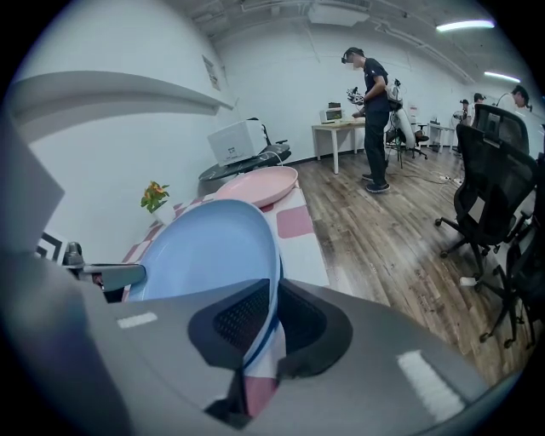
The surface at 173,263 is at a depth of 0.16 m.
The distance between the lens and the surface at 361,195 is 1.31 m.
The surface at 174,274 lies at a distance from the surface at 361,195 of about 1.67 m.
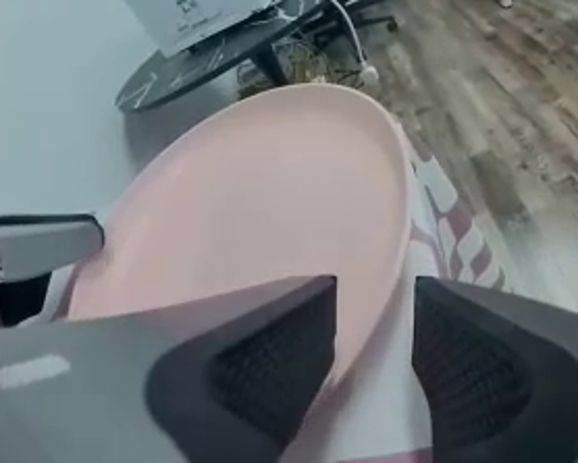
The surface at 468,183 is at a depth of 0.86 m.
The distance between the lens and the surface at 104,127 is 0.82 m.
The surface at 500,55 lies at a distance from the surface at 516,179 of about 0.71 m.
